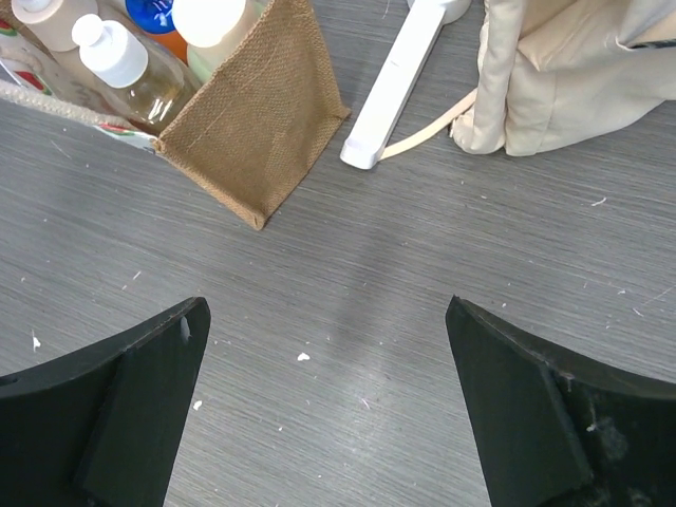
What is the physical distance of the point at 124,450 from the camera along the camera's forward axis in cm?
9.2

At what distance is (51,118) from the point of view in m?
0.455

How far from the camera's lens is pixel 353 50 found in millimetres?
394

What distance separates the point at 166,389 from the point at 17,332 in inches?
16.31

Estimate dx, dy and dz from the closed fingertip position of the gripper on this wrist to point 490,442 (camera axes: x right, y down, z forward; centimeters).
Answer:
(4.5, 3.2, -3.9)

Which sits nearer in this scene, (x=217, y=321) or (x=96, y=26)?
(x=96, y=26)

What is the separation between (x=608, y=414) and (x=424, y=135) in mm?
331

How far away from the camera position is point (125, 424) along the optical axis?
9.3 cm

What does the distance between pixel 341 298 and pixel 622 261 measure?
0.731 ft

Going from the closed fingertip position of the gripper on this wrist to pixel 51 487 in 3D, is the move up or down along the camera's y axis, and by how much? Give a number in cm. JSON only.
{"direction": "down", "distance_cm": 2.2}

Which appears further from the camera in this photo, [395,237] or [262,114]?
[395,237]

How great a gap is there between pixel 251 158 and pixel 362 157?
0.092 meters

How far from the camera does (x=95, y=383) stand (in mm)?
82

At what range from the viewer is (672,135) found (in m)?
0.324

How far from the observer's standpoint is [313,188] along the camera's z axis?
38.0 centimetres

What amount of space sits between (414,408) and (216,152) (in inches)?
9.65

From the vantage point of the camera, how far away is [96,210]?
1.392 feet

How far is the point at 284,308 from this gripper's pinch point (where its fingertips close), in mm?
223

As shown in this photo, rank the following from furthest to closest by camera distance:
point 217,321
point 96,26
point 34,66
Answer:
point 217,321, point 34,66, point 96,26

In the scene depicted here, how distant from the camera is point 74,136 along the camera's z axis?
17.56 inches

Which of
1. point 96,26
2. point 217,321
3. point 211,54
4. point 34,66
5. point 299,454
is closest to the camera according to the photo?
point 96,26

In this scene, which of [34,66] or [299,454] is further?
[299,454]

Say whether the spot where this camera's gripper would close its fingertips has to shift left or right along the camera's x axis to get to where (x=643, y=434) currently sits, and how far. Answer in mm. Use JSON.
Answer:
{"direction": "right", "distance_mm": 44}

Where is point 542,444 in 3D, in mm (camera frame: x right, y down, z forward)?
(42, 37, 83)

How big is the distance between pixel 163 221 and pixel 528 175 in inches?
13.25

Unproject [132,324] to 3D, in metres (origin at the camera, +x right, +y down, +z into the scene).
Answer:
(-0.191, 0.064, 0.395)

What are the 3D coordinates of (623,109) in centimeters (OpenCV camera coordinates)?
(19.8, -10.1, 27.8)
